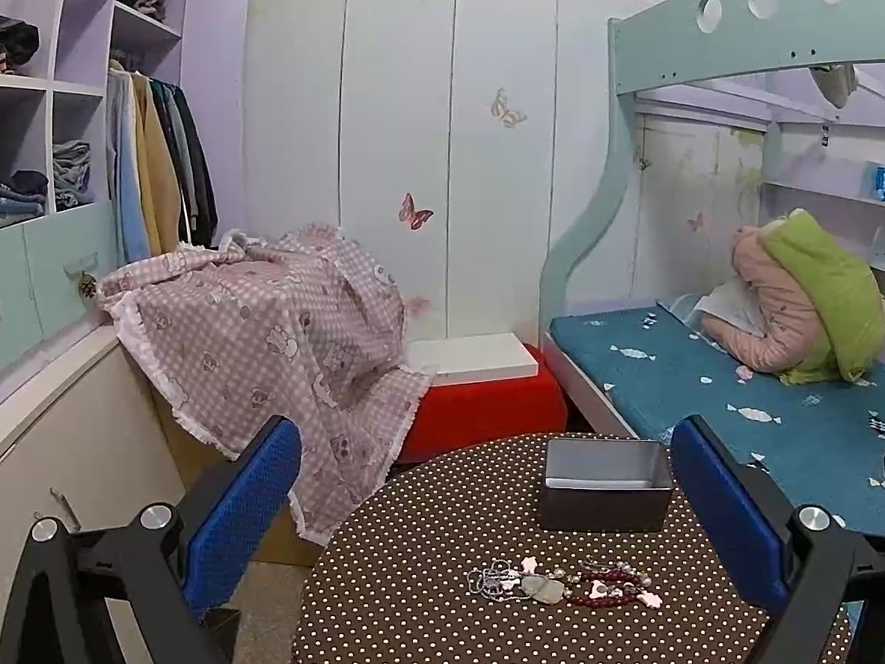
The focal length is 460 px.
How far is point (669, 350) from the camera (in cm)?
156.0
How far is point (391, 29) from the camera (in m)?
1.429
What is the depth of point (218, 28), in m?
1.208
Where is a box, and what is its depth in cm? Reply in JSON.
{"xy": [600, 486], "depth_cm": 44.1}
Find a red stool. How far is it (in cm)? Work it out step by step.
Pixel: (458, 415)
Edges: (416, 415), (558, 384)
Span in the image = sqrt((558 - 416)^2 + (415 - 384)^2) = 145 px
True span: about 49.9 cm
Distance = focal length * true span / span in the image = 460 * 49.9 / 145 = 158.3 cm
